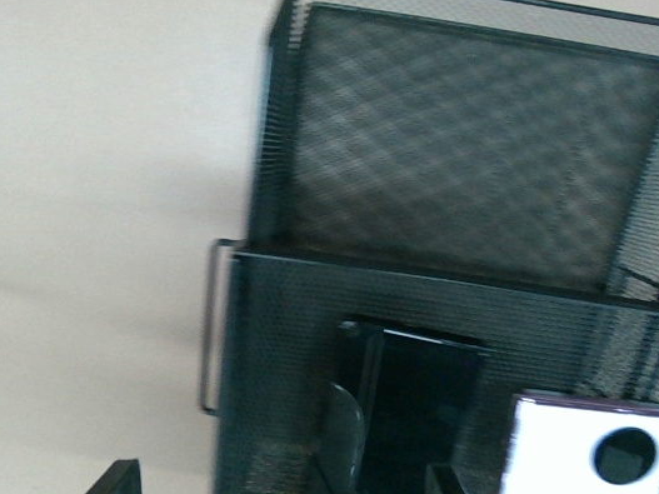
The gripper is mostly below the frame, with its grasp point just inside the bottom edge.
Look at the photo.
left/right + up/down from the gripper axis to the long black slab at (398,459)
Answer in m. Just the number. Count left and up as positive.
(-0.051, -0.031)

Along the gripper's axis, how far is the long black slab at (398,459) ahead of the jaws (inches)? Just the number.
3.0

